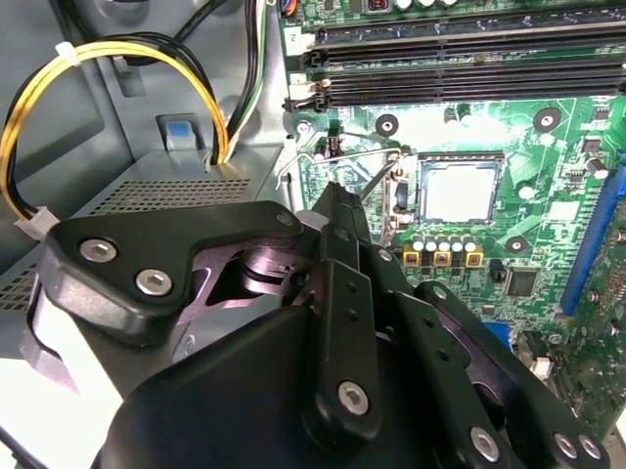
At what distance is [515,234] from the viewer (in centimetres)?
22.3

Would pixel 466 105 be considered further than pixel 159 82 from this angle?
No

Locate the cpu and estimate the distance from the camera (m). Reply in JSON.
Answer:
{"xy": [460, 191], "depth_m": 0.206}

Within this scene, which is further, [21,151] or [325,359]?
[21,151]

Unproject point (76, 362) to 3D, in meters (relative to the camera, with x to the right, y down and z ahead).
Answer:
(-0.042, 0.023, 0.068)

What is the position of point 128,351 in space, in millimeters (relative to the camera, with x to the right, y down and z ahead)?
(-32, 21, 67)

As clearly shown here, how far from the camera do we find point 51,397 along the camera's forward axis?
0.12 metres

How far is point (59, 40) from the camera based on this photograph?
0.19 m

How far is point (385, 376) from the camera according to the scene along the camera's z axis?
82mm

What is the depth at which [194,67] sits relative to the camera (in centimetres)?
15.9

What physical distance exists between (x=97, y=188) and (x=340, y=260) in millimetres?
175

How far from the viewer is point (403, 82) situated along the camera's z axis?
179mm

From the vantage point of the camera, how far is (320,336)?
75 millimetres

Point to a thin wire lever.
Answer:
(377, 176)

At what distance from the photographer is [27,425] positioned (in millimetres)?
137

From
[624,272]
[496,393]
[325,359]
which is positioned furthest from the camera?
[624,272]

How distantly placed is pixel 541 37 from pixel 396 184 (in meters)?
0.09

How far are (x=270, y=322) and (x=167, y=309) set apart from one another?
22mm
